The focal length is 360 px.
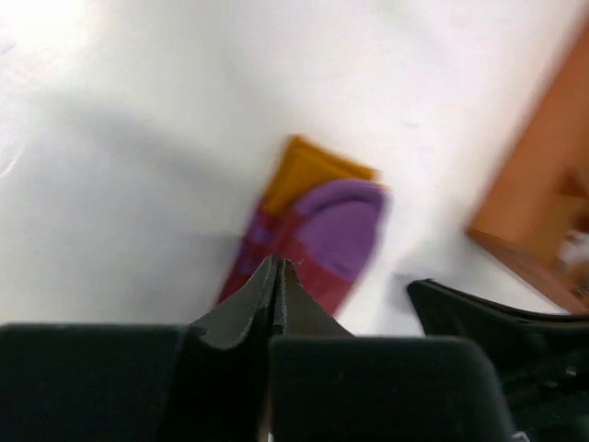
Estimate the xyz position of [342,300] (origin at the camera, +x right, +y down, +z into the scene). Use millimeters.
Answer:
(31, 48, 226)

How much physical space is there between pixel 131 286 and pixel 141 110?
0.088 m

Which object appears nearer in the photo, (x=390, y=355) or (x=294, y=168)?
(x=390, y=355)

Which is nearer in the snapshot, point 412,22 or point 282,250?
point 282,250

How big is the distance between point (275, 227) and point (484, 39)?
0.210 meters

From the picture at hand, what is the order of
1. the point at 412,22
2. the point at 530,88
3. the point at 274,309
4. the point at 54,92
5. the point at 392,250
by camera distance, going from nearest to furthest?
1. the point at 274,309
2. the point at 54,92
3. the point at 412,22
4. the point at 392,250
5. the point at 530,88

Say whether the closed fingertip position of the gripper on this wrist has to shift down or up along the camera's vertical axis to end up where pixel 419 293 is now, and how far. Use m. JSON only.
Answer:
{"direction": "down", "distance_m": 0.033}

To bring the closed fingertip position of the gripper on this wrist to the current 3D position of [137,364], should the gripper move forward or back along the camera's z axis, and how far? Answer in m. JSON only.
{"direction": "back", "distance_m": 0.117}

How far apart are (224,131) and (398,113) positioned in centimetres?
12.2

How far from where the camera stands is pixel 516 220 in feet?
0.963

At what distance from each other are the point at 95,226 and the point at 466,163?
27.2cm

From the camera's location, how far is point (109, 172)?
0.163 m

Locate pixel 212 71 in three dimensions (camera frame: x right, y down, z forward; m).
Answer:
(-0.039, -0.072, 0.171)

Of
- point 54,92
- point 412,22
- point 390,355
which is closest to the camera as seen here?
point 390,355

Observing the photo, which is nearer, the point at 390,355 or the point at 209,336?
the point at 390,355

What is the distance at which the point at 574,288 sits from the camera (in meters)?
0.391

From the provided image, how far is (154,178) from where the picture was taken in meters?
0.173

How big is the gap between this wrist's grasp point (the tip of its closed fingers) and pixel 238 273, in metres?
0.068

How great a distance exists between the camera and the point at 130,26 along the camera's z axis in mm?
149

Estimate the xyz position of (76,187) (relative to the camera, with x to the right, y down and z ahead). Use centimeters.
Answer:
(-9.6, -1.6, 15.8)

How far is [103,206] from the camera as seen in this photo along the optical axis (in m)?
0.166

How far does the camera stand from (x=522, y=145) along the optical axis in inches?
12.32

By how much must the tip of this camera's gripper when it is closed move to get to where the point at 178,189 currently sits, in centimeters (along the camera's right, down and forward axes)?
(-5.2, -3.5, 3.2)

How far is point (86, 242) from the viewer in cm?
16.7

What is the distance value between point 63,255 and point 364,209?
15.5 cm

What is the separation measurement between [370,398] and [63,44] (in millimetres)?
169

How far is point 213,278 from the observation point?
20.8 cm
